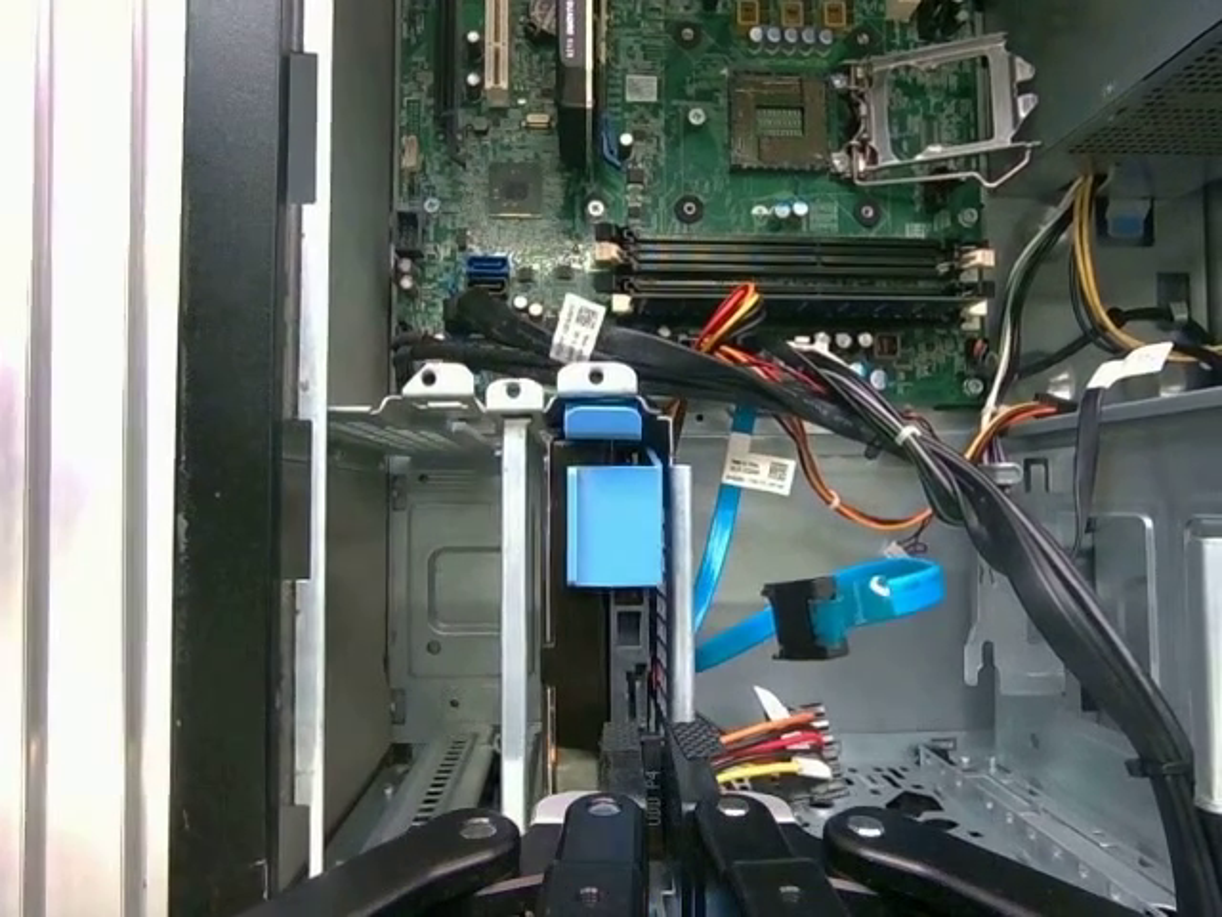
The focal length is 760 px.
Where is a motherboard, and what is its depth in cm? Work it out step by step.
Location: (634, 157)
Edge pixels: (396, 204), (980, 204)
Size in the image = 980 - 396 = 584 px
Actual size ≈ 24.4 cm
Distance from the camera = focal length × actual size / size in the image = 760 × 24.4 / 584 = 31.8 cm
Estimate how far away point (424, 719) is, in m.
0.312
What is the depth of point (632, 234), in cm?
29.9
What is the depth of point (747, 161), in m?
0.314
